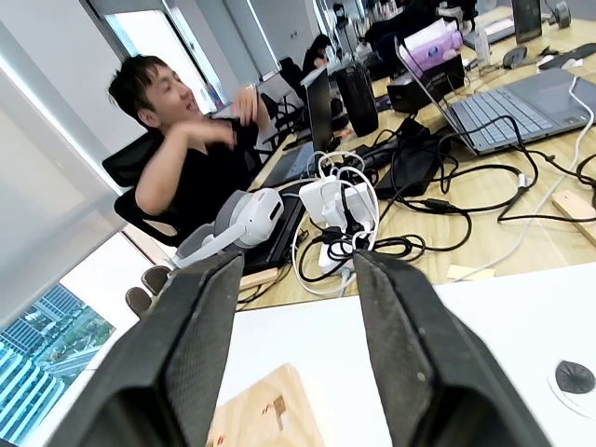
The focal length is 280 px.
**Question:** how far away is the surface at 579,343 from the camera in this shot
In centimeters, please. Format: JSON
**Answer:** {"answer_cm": 23.6}

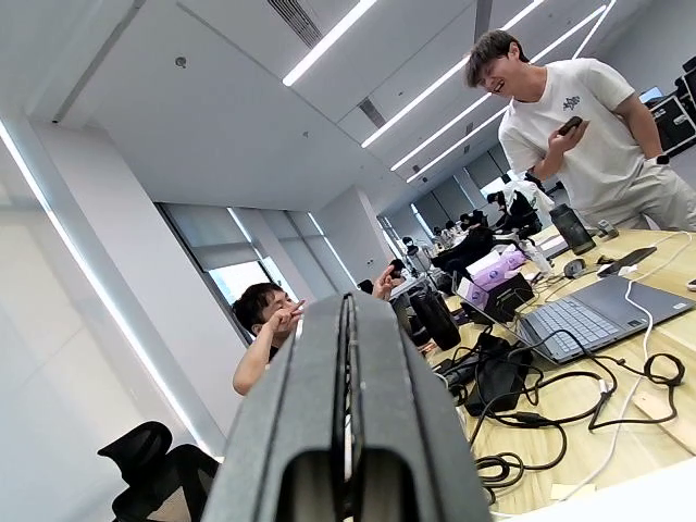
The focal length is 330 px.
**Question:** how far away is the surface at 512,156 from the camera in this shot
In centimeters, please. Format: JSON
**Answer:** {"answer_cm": 121.3}

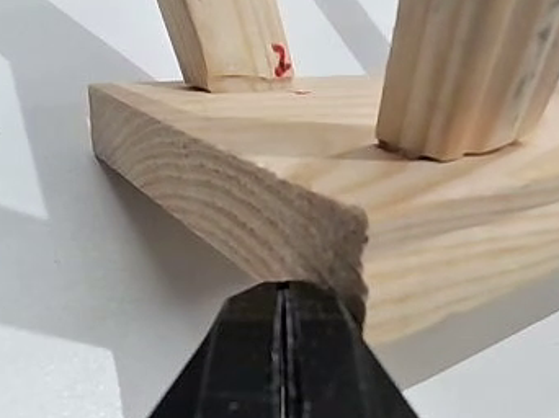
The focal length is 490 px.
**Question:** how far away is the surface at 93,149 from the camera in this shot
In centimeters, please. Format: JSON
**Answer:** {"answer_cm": 19.1}

